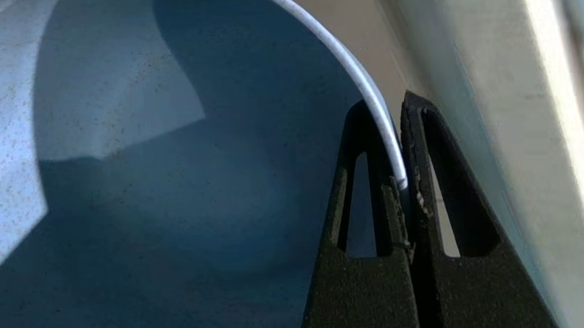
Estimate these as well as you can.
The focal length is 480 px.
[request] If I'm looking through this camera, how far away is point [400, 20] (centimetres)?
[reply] It's 23.6 cm away.
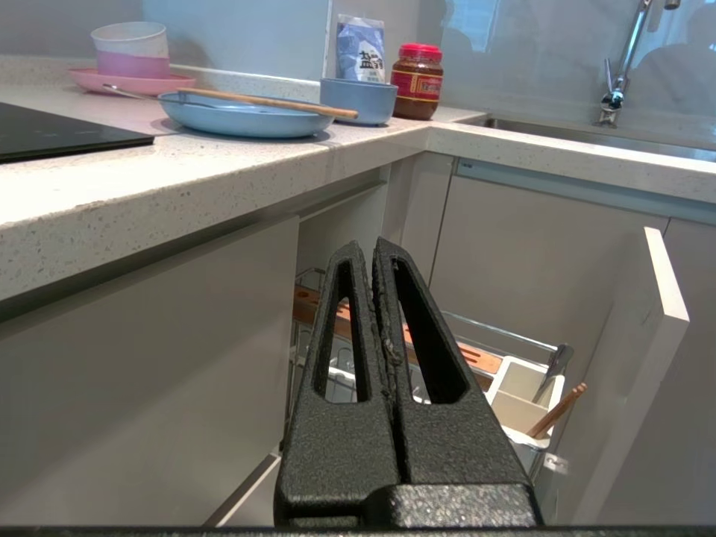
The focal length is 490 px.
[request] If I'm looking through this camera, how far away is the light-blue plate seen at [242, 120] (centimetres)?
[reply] It's 47.0 cm away.
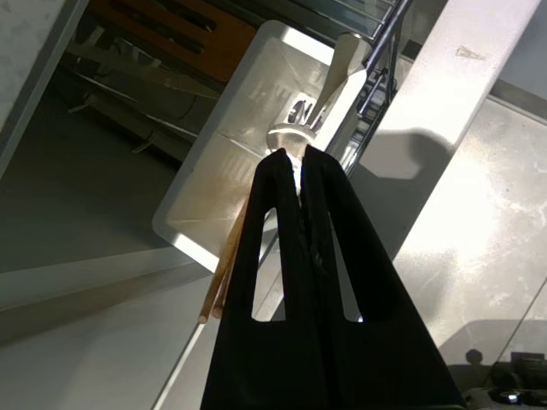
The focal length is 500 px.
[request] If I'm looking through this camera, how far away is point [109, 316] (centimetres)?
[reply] It's 30.6 cm away.
